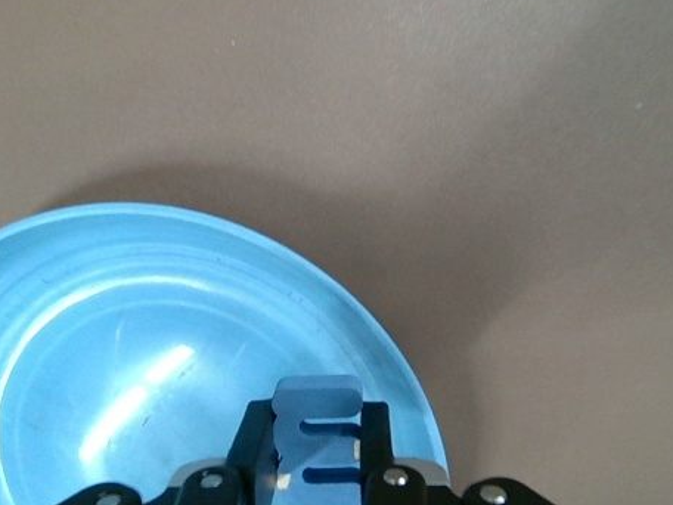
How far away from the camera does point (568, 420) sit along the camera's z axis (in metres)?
0.200

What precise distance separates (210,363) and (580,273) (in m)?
0.131

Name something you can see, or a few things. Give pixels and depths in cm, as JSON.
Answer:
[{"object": "blue letter", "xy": [318, 405], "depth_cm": 15.1}]

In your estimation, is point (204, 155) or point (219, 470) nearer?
point (219, 470)

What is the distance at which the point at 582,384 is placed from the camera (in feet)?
0.645

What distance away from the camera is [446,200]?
0.188 m

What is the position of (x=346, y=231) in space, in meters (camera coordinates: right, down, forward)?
(0.003, -0.007, 0.194)

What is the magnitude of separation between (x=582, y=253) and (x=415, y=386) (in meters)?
0.072

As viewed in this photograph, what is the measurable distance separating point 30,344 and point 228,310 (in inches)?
2.96

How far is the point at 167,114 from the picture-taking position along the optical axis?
19.2cm

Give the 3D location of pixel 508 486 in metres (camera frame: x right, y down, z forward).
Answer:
(0.033, 0.045, 0.110)

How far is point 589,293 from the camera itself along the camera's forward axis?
0.622ft

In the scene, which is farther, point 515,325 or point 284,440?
point 515,325

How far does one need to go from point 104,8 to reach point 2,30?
1.46 inches

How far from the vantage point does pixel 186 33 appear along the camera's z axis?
0.610ft

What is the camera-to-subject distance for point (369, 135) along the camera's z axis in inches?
7.34

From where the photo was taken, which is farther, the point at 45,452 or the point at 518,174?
the point at 45,452

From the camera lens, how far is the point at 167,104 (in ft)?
0.628
